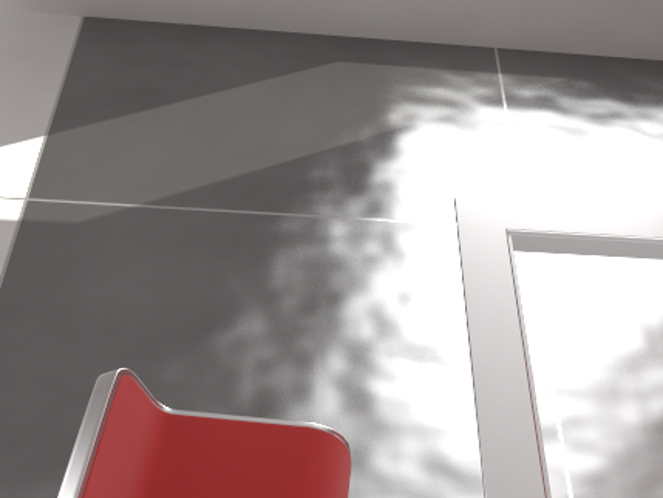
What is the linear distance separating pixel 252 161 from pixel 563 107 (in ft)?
3.77

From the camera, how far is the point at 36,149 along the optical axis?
4346 mm

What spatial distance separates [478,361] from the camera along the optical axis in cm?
222

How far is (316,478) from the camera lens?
236 centimetres

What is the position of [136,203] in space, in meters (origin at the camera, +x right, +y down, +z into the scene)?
(-0.57, -0.14, 4.16)

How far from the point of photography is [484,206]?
101 inches

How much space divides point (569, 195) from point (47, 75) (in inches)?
70.1

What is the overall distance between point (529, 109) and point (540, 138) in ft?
0.60

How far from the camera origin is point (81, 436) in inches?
88.9

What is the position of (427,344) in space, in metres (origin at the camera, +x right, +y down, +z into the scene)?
(0.26, 0.26, 3.74)

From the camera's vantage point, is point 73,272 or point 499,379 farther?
point 73,272

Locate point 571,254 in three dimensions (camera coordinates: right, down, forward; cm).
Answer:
(43, 1, 246)

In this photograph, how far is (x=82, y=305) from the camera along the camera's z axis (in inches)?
149

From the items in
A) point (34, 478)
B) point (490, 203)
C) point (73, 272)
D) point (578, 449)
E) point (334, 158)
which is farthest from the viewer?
point (334, 158)

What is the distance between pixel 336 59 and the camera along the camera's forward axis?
490 centimetres

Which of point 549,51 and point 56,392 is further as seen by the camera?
point 549,51

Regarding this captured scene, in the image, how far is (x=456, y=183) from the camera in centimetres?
435

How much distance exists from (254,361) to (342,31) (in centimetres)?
177

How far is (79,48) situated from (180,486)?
280 centimetres

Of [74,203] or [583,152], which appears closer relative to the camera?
[74,203]

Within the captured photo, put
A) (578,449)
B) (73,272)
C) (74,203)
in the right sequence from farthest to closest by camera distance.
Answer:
(74,203)
(73,272)
(578,449)

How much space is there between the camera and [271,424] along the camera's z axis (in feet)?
8.02

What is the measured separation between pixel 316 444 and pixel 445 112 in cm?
244
